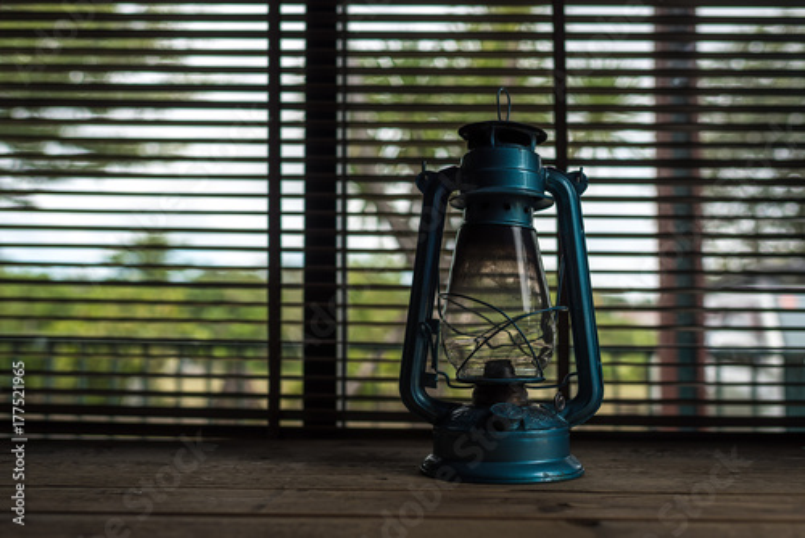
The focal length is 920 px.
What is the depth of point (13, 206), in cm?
72.8
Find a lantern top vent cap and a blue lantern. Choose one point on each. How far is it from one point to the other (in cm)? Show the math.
Lantern top vent cap: pixel (501, 134), depth ≈ 59.5 cm
Blue lantern: pixel (499, 313), depth ≈ 59.4 cm
Gap in the image plane ≈ 11.6 cm
Depth gap = 59.5 − 59.4 = 0.1 cm
Distance = √(gap in the image plane² + depth gap²) = √(11.6² + 0.1²) = 11.6 cm
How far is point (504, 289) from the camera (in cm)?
60.1
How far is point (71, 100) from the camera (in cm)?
73.4
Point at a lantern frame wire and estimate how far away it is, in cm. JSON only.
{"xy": [490, 335], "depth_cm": 59.3}
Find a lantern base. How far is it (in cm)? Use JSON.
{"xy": [501, 451], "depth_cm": 55.8}
